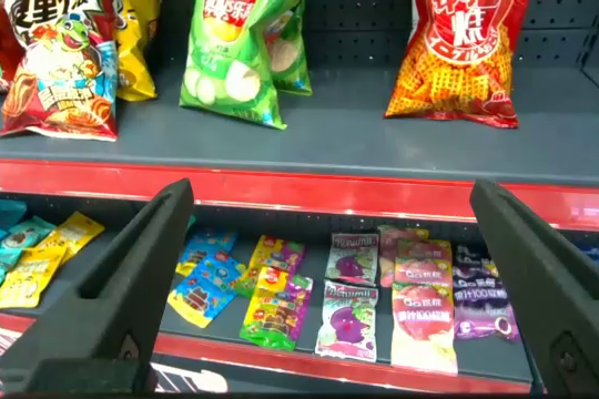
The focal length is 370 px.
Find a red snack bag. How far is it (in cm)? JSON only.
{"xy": [454, 83], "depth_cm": 39.8}
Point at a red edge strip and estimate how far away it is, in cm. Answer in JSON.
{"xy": [178, 345], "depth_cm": 68.8}
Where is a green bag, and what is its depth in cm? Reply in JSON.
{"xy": [226, 84], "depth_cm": 42.0}
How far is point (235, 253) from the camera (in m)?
0.809
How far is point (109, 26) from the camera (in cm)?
48.2
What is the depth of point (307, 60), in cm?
59.7
